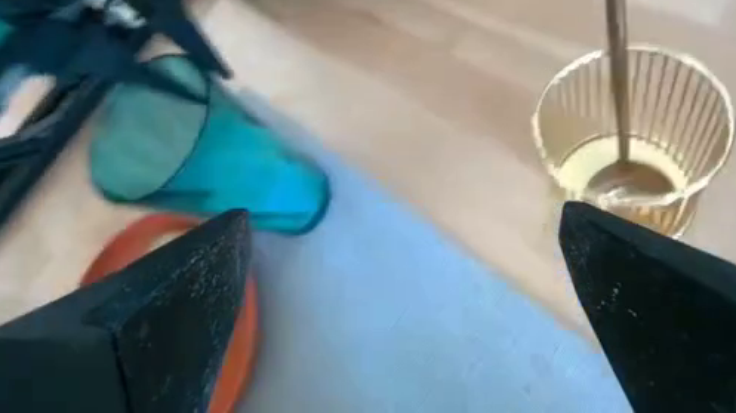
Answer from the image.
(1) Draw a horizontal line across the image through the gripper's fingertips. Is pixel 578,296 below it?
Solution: yes
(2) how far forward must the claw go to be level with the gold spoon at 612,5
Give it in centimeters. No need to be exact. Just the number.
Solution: 11
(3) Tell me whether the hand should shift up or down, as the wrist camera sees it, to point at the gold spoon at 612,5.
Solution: up
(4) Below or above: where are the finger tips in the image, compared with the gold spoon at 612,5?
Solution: below
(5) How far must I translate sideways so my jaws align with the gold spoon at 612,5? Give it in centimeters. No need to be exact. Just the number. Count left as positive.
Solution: -9
